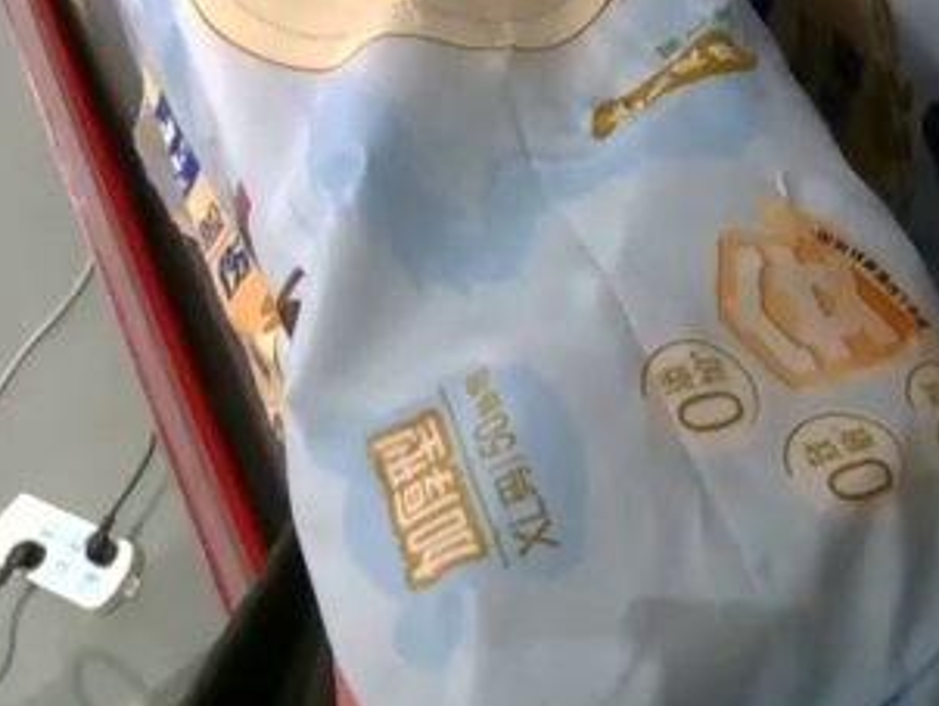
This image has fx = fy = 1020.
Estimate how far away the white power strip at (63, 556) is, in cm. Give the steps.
Actual span ≈ 9.2 cm
Endpoints: (47, 590), (82, 521)
Span in pixels = √((82 − 47)² + (590 − 521)²) = 77 px
Distance from the camera = focal length × actual span / span in pixels = 1020 × 9.2 / 77 = 121.9 cm
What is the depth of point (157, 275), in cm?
25.3
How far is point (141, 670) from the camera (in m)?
1.162
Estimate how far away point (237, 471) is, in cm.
23.5
